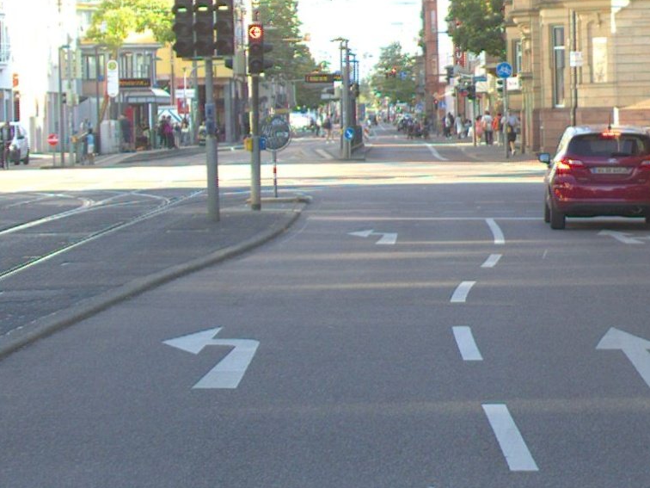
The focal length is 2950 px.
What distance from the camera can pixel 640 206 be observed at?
135ft

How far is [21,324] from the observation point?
815 inches

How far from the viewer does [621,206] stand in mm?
41239

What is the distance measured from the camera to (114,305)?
75.3 feet
